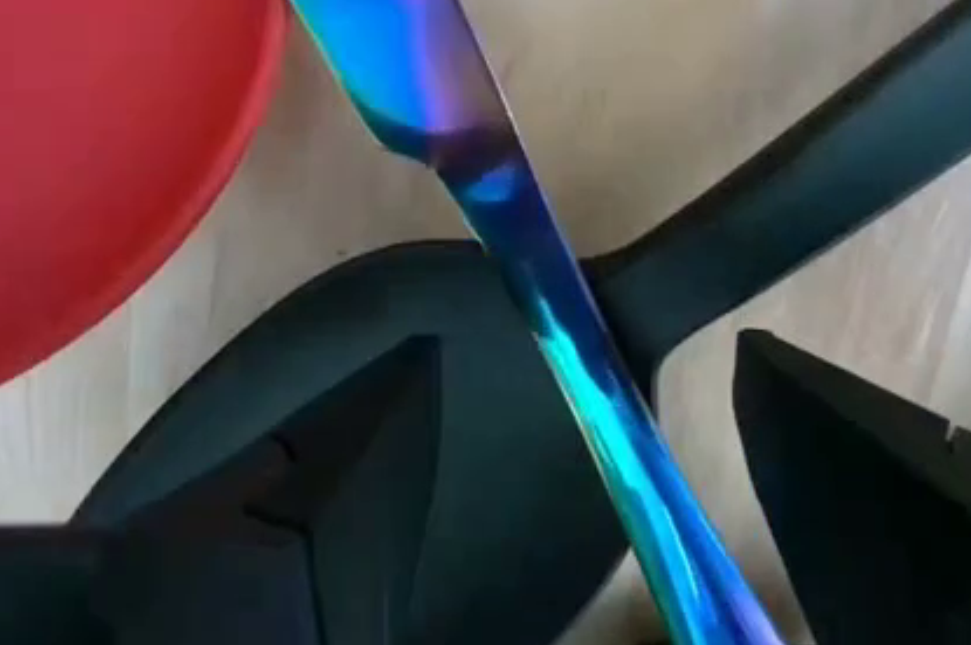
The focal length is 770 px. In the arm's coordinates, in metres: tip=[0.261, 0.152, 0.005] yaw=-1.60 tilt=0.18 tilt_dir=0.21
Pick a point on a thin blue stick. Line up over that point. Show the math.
Thin blue stick: at (490, 199)
Going straight down, the gripper lands at: (602, 350)
Offset right in the picture ≈ -0.017 m
Offset up in the picture ≈ 0.025 m
Picture right, in the arm's axes = (cos(yaw), sin(yaw)) = (cos(-1.60), sin(-1.60)) = (-0.029, -1.000)
Picture up, in the arm's axes = (-sin(yaw), cos(yaw)) = (1.000, -0.029)
Move = offset right × picture right + offset up × picture up = -0.017 × (-0.029, -1.000) + 0.025 × (1.000, -0.029) = (0.025, 0.016) m
Goal = tip + move = (0.261, 0.152) + (0.025, 0.016) = (0.286, 0.168) m
Distance to move = √(0.025² + 0.016²) = 0.030 m
Lined up already (within 0.02 m)? 0.030 ≥ 0.02, so no
